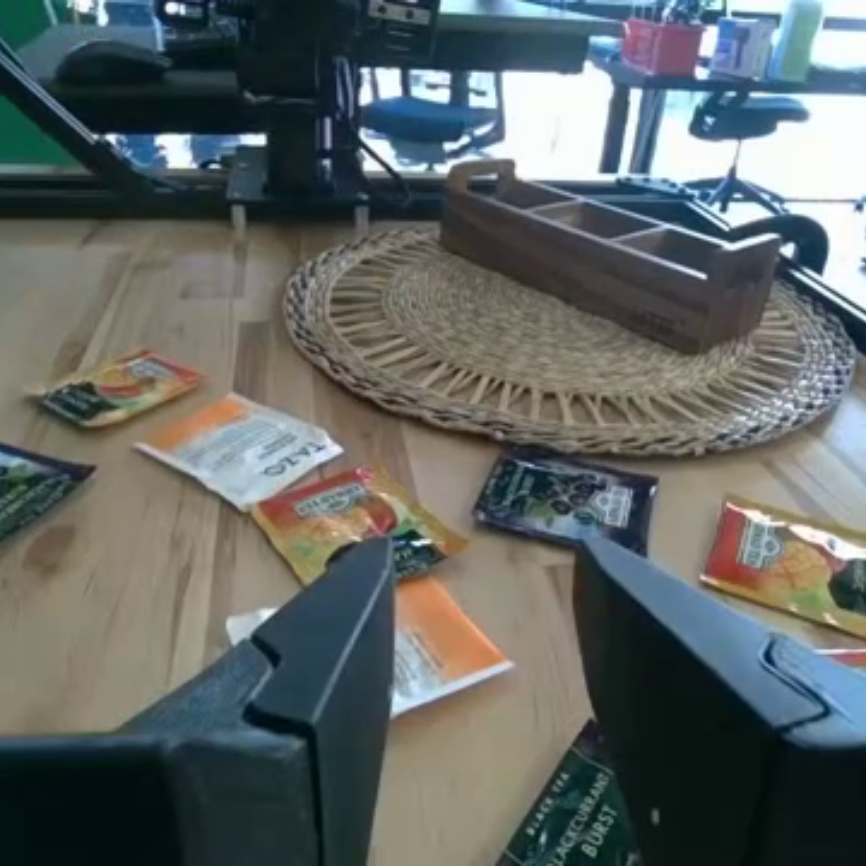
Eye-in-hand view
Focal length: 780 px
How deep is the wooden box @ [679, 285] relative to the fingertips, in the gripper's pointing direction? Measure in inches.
15.1
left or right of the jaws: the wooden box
right
